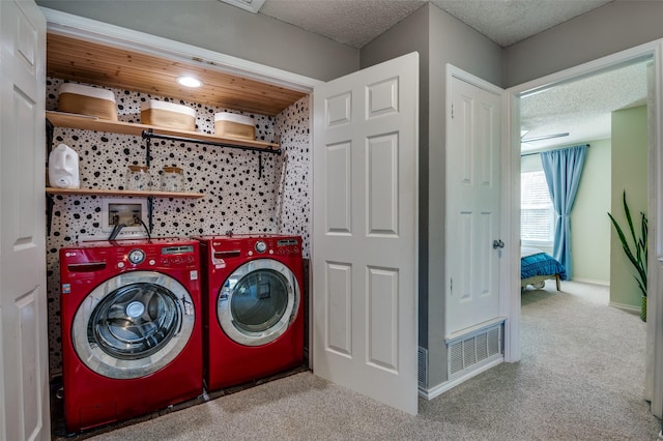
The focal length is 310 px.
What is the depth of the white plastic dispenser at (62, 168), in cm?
193.5
